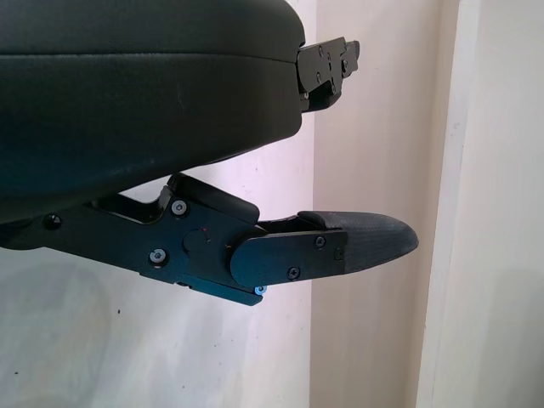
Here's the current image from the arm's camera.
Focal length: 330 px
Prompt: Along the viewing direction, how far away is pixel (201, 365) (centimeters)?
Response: ~22.5 centimeters

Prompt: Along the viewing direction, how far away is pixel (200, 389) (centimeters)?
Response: ~22.4 centimeters

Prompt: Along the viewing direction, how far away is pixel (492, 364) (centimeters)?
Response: ~52.9 centimeters

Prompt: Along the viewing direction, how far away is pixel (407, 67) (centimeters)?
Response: ~46.3 centimeters

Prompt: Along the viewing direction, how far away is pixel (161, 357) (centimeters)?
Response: ~18.7 centimeters

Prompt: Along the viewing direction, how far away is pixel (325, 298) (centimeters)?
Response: ~55.4 centimeters

